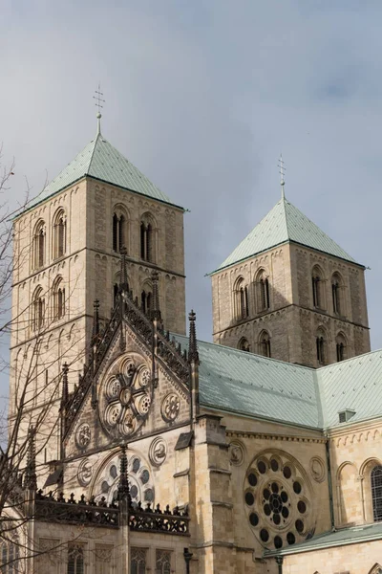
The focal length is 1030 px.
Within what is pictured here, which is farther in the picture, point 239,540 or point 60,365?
point 60,365

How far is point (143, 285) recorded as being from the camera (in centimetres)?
7925

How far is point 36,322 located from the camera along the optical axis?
7731cm

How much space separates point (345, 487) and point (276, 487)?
3727 mm

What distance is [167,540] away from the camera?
42.1 m

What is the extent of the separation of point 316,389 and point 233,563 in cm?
1536

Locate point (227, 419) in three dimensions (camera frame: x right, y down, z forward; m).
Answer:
(1.66, 5.97, 46.31)

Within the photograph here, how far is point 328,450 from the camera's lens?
165 ft

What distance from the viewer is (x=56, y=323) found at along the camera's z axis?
75812 mm

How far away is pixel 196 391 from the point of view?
148 feet

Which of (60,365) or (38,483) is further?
(60,365)

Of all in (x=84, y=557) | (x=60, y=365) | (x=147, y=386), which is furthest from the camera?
(x=60, y=365)

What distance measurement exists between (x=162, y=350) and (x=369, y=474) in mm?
11342

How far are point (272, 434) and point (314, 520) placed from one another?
4656 millimetres

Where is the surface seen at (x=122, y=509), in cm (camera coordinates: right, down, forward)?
(-275, 895, 4138)

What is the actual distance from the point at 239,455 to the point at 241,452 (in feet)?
0.90

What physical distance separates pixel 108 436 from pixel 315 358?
3228cm

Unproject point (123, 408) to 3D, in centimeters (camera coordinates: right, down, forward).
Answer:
(-323, 584, 4925)

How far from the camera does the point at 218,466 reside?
43500 mm

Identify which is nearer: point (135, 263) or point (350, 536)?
point (350, 536)

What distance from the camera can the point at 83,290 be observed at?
2926 inches

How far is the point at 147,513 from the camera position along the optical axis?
42.0 m

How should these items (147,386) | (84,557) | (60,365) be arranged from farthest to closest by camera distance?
(60,365), (147,386), (84,557)
